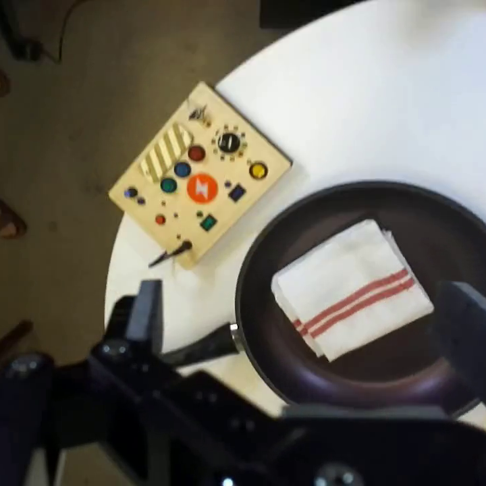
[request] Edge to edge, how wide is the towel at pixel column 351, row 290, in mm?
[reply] The towel at pixel column 351, row 290: about 157mm.
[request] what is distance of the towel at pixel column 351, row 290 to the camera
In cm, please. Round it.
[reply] The depth is 60cm.
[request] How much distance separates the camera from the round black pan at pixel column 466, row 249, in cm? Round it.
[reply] About 57cm.
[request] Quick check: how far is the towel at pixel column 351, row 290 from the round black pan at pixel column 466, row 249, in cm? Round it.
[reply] My estimate is 14cm.
